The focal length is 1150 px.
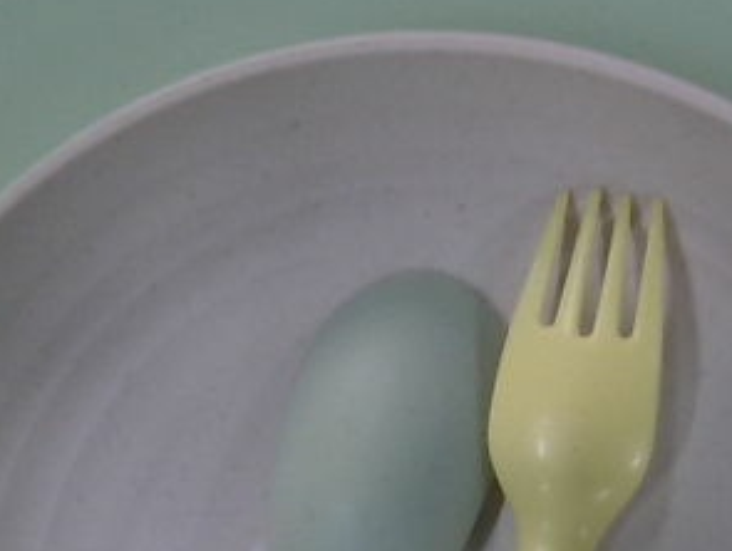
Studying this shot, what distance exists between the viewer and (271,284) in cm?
19.8

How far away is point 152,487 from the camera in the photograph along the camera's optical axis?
0.672 ft

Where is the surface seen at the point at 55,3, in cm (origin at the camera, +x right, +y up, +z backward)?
(-5.3, 4.7, -21.4)

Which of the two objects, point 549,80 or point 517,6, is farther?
point 517,6

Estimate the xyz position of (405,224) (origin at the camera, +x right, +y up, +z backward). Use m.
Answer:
(0.007, 0.008, -0.194)

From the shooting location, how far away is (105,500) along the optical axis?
0.679 ft

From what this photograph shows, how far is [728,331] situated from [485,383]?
0.041 metres

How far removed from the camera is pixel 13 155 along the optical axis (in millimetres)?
214

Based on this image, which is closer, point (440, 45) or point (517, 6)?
point (440, 45)

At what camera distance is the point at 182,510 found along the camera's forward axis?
0.669ft

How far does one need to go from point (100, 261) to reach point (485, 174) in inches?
2.52

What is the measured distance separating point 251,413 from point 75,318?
1.28 inches

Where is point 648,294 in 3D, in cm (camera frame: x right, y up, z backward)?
(4.5, -0.3, -18.1)

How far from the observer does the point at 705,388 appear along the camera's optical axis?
184mm

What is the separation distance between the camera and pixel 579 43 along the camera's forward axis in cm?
19.5

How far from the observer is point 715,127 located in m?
0.168

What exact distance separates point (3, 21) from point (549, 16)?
0.095 meters

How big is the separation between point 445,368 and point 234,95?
5.4cm

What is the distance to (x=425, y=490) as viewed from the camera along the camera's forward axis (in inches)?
7.47

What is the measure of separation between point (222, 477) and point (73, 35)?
81 mm

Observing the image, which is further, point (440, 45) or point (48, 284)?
point (48, 284)
